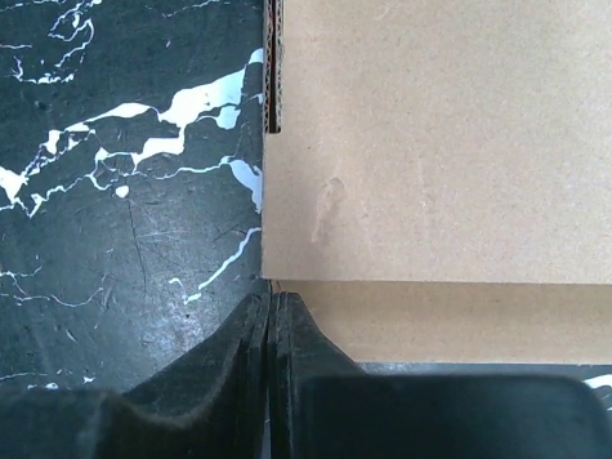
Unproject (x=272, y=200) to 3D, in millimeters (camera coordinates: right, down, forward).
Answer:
(-9, -8, 139)

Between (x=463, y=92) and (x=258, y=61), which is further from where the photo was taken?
(x=258, y=61)

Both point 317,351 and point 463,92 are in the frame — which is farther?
point 463,92

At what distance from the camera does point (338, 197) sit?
0.457 feet

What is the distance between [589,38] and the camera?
138 millimetres

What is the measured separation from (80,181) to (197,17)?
67 mm

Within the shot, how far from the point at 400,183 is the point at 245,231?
58mm

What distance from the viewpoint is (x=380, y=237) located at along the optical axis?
140 millimetres

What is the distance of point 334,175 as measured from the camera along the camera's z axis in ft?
0.456

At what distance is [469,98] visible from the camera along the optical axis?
0.138 metres

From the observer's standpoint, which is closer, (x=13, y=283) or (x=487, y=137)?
(x=487, y=137)

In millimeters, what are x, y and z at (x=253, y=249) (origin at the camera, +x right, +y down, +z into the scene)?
(-18, 7, 172)

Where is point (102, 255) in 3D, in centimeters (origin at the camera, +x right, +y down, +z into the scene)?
(-6.9, 0.9, 17.1)

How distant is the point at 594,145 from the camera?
0.457ft

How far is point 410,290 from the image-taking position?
0.162 metres

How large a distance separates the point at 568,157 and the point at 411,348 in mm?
71

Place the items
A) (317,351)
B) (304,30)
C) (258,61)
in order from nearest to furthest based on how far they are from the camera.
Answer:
1. (317,351)
2. (304,30)
3. (258,61)

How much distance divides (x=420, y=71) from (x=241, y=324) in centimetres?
8.2

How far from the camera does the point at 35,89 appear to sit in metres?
0.168

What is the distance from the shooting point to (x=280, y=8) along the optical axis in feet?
0.460

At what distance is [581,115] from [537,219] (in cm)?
3.1

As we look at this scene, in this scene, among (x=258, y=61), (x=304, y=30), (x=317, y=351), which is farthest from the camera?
(x=258, y=61)

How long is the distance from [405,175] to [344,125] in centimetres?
2.1
